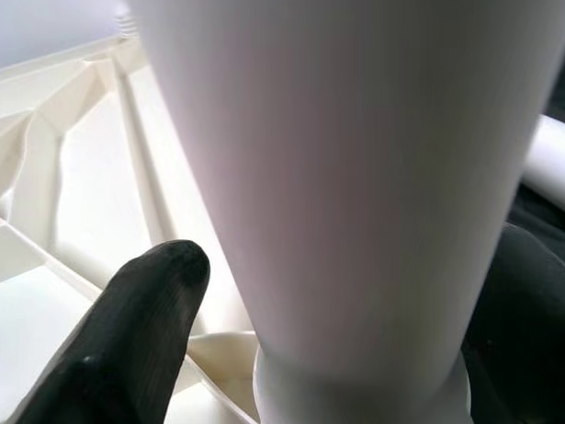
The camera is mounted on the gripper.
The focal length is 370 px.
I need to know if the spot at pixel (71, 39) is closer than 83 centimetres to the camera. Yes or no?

yes

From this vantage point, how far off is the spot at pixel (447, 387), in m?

0.070 metres, roughly.

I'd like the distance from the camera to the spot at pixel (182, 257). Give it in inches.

The depth is 3.3 inches.

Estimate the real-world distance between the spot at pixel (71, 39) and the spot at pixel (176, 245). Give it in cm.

They're about 42.8 centimetres apart.

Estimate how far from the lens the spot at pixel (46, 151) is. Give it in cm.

It's 26.9 centimetres away.

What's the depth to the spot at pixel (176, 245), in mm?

It's roughly 88 millimetres from the lens.

